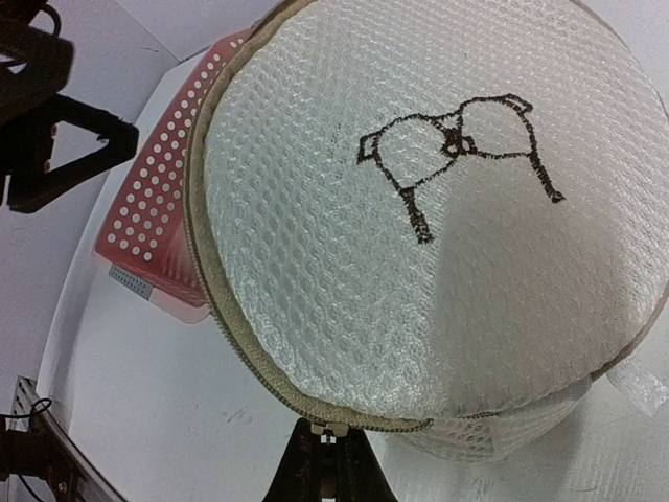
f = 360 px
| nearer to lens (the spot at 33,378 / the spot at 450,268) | spot at 450,268 |
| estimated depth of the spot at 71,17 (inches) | 19.0 |
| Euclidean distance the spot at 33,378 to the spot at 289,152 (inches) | 26.6 |
